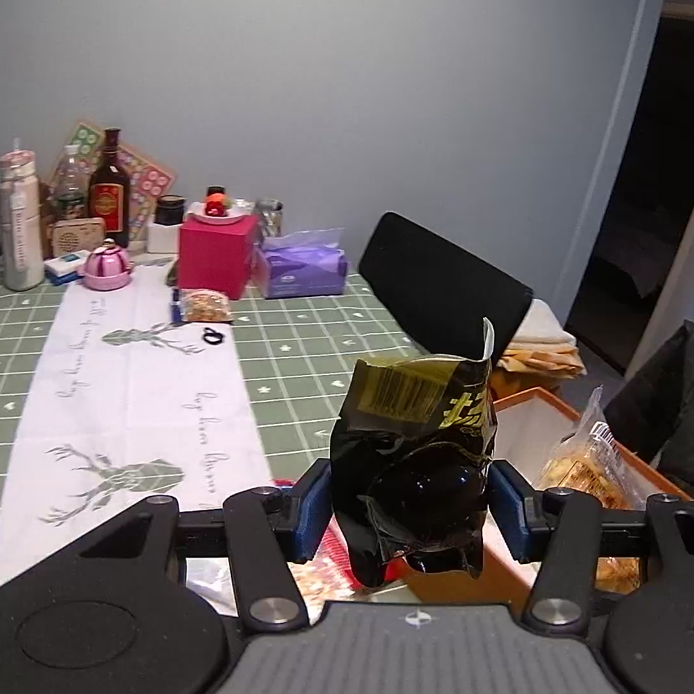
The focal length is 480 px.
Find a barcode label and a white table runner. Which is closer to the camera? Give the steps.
Barcode label: at (395, 393), depth ≈ 13.2 cm
White table runner: at (134, 408), depth ≈ 49.3 cm
Compare the depths: 13.2 < 49.3
Closer to the camera: barcode label
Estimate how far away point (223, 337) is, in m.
0.666
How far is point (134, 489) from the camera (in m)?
0.399
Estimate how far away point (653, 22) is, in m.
1.111
